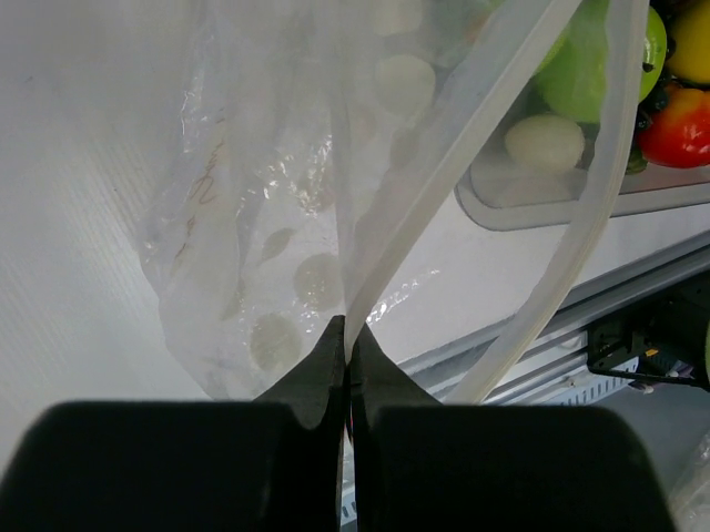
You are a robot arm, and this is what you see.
Operator: closer one? the spot at (625, 415) / the spot at (345, 202)
Reply in plain English.
Robot: The spot at (345, 202).
Operator: What's the camera depth reading for the spot at (61, 221)? Reply in plain English.
Robot: Looks like 11 inches.
Operator: Please report the distance between the lens and the spot at (569, 331). Reply in plain English.
Robot: 18 inches or so.
